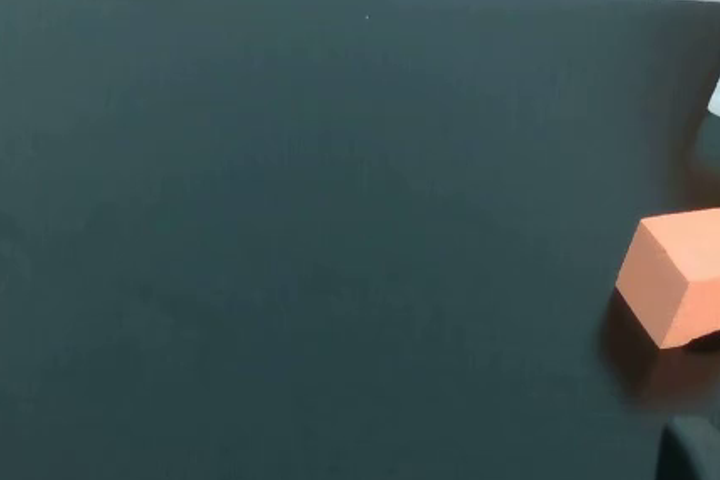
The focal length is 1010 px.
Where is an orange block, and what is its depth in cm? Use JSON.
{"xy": [693, 275], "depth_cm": 38.6}
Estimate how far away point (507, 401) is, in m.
0.38
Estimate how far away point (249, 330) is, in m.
0.39
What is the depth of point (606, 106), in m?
0.55
